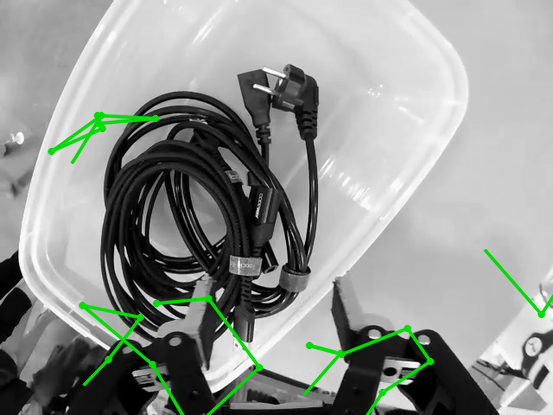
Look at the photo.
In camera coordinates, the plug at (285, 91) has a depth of 21.6 cm.
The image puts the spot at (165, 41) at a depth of 20.9 cm.
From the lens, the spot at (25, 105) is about 108.0 cm away.
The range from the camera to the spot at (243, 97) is 23.6 cm.
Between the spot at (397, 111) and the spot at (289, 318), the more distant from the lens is the spot at (397, 111).
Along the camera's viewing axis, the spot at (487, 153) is 27.8 cm out.
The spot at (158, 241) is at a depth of 30.2 cm.
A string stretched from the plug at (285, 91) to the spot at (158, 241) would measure 19.2 cm.
